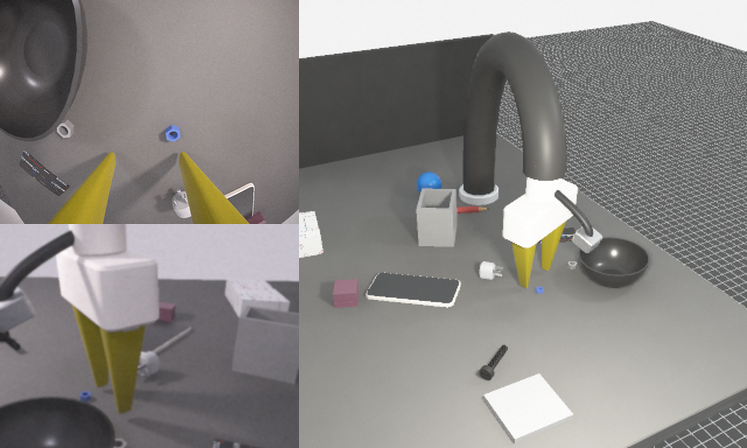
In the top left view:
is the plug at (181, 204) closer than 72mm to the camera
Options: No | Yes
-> No
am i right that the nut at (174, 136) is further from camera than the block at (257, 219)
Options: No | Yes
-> No
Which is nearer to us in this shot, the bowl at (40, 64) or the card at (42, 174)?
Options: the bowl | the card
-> the bowl
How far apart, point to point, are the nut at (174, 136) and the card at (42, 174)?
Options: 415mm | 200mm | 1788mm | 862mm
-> 200mm
